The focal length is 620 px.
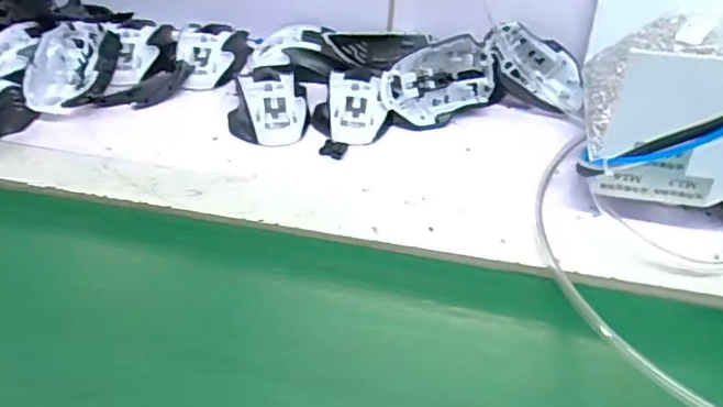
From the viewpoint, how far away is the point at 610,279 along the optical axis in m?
0.45

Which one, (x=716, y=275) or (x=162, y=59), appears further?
(x=162, y=59)

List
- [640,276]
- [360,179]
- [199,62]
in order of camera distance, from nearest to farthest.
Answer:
1. [640,276]
2. [360,179]
3. [199,62]

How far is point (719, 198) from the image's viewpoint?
0.48 m

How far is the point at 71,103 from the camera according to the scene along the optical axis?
57.8 centimetres

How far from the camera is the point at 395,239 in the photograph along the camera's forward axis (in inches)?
18.83

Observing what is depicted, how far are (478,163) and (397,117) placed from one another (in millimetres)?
90

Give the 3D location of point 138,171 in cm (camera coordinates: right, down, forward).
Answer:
(-18.7, -2.7, 52.4)

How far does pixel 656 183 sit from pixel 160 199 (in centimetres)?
38.5

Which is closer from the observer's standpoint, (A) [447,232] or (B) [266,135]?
(A) [447,232]

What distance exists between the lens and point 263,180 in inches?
20.52

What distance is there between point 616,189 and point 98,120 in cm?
45.7

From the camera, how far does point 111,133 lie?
1.850 ft

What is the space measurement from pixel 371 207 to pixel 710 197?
10.19 inches

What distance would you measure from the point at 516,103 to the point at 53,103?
1.472ft

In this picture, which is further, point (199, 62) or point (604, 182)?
point (199, 62)

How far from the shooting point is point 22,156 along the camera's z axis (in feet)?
1.74

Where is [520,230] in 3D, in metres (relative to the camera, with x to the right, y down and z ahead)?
(0.123, 0.021, 0.486)

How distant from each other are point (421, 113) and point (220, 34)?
0.756 feet

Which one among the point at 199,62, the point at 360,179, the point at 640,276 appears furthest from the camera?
the point at 199,62

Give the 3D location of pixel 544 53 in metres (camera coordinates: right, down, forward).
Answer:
(0.186, -0.153, 0.637)

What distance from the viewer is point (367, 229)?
0.48m

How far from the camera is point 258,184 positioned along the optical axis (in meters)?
0.52
